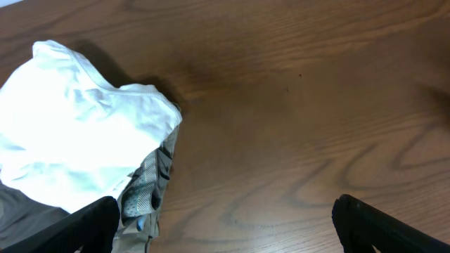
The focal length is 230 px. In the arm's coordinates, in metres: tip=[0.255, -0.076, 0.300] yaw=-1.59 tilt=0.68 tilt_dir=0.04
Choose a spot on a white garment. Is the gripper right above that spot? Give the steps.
White garment: at (83, 127)
Going straight down, the gripper lands at: (233, 184)
Gap right in the image ≈ -0.204 m
Gap up in the image ≈ 0.076 m
Image right, in the arm's axes = (cos(yaw), sin(yaw)) = (cos(-1.59), sin(-1.59)) = (-0.019, -1.000)
Image up, in the arm's axes = (-sin(yaw), cos(yaw)) = (1.000, -0.019)
Move = gap right × image right + gap up × image up = -0.204 × (-0.019, -1.000) + 0.076 × (1.000, -0.019) = (0.080, 0.203) m
New position = tip + move = (0.255, -0.076) + (0.080, 0.203) = (0.335, 0.127) m
Length of the move = √(0.080² + 0.203²) = 0.218 m
Lined up (within 0.02 m)? 0.218 ≥ 0.02, so no
